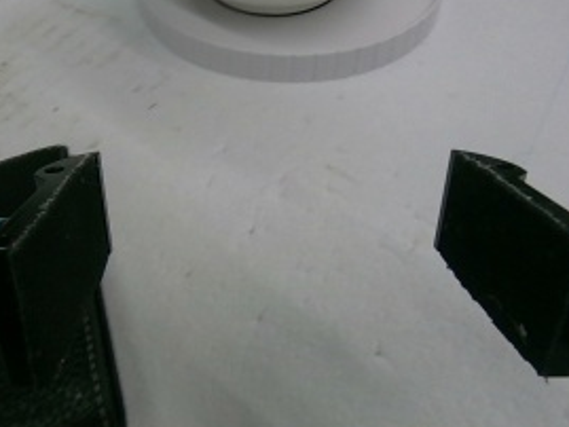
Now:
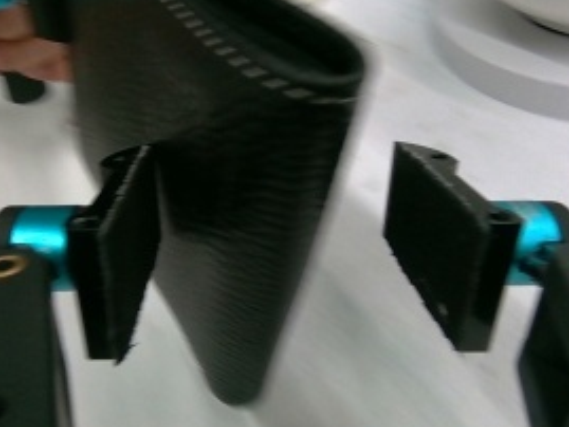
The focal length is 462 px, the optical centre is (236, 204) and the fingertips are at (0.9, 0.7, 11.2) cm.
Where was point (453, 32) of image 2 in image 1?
[154, 5]
